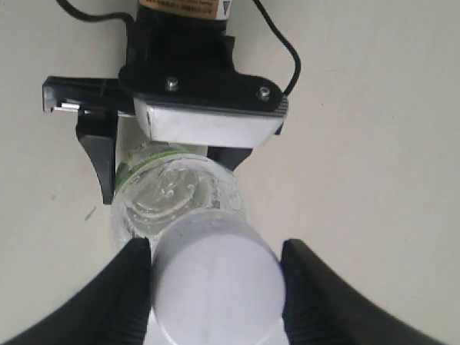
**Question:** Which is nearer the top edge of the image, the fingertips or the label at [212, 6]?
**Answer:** the label at [212, 6]

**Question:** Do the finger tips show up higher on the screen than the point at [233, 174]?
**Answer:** no

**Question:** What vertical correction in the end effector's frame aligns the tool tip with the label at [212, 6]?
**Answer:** 8.1 cm up

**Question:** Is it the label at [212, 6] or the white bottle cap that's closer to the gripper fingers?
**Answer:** the white bottle cap

